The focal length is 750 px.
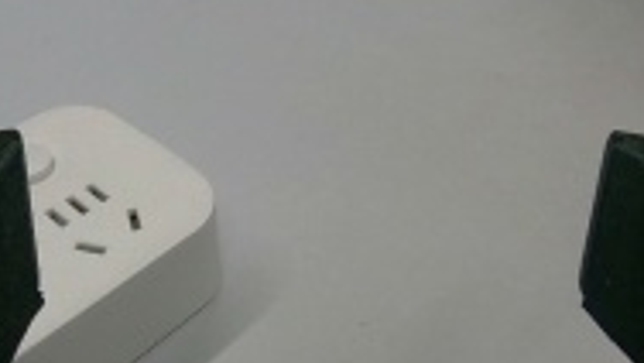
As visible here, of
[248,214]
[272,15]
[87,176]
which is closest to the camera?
[87,176]

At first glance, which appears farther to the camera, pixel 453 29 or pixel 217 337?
pixel 453 29

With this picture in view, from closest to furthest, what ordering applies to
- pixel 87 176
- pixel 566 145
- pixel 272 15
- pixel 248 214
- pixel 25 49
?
pixel 87 176, pixel 248 214, pixel 566 145, pixel 25 49, pixel 272 15

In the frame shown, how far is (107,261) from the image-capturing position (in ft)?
0.57

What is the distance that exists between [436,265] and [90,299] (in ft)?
0.34

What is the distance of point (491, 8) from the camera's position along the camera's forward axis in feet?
1.13

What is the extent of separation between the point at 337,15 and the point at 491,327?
17.2 cm

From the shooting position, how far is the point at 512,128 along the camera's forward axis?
0.914 feet

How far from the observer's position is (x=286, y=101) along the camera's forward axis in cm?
28.1

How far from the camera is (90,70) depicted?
0.946 feet

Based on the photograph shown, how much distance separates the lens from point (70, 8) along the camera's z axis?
0.32 meters

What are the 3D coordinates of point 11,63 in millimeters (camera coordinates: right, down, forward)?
(-124, -47, 289)

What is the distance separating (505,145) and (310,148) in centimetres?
6.9

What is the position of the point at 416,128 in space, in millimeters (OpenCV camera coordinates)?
(33, -19, 275)

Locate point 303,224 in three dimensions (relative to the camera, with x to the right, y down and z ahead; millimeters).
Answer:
(-6, 14, 234)

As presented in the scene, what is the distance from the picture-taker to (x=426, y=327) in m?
0.21

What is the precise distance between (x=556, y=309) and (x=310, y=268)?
0.07 metres

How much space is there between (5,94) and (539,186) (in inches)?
7.70

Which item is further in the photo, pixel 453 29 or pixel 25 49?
pixel 453 29

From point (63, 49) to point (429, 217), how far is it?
0.17 m

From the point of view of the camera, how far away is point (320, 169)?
0.25 meters

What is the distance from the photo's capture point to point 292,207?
0.782 feet

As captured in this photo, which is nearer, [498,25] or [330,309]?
[330,309]
